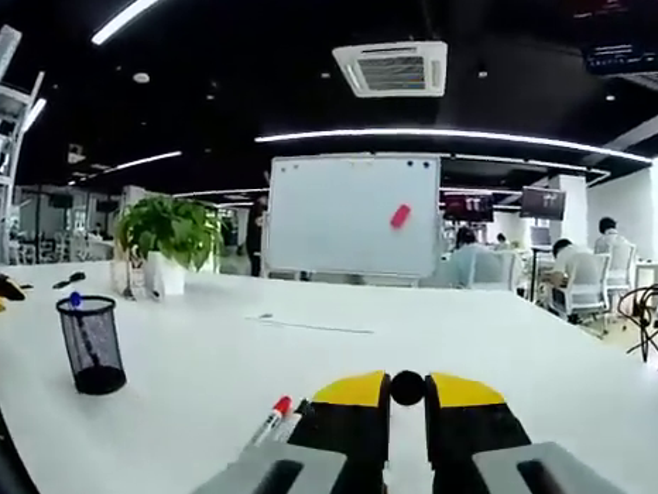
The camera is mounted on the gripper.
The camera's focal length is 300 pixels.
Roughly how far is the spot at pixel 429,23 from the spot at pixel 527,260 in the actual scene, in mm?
2912 mm
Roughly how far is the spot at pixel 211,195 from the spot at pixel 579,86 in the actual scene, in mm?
6191 mm
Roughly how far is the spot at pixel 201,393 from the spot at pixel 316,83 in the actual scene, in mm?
3344 mm
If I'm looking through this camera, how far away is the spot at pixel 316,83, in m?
2.996 m
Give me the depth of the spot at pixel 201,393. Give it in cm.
30.1 cm
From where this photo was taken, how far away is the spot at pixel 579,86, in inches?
79.7 in
